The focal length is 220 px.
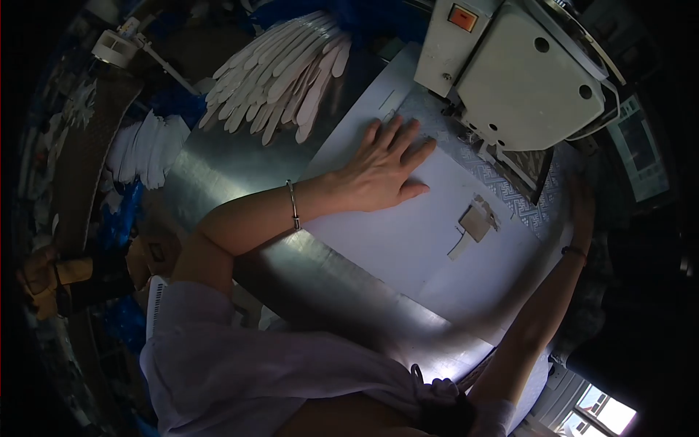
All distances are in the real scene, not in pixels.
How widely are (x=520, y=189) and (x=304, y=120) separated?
37.3 cm

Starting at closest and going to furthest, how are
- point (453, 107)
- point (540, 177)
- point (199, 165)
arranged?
point (453, 107), point (540, 177), point (199, 165)

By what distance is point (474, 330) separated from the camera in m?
0.31

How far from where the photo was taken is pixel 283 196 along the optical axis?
296mm

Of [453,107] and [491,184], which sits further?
[491,184]

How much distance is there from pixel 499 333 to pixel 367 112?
1.497 ft

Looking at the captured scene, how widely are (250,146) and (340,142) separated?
15.5 centimetres

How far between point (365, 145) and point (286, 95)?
0.16m

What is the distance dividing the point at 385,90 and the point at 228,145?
28.9 cm

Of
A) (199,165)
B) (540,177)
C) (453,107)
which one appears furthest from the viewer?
(199,165)

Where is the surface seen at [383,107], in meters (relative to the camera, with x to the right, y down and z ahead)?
(0.046, -0.178, 0.329)

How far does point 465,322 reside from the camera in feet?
1.02

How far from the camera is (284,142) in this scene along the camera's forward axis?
0.34 metres

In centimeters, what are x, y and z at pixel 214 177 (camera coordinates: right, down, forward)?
(-24.8, -7.0, 33.4)

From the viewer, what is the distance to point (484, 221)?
1.037 ft

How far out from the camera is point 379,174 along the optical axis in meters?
0.27

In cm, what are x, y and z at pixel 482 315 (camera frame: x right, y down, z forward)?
(21.8, 16.6, 31.1)

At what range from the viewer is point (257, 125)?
1.080 feet

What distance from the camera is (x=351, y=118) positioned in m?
0.33

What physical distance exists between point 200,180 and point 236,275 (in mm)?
184

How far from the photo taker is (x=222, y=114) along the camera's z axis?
331mm

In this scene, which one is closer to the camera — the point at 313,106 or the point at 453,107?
the point at 453,107
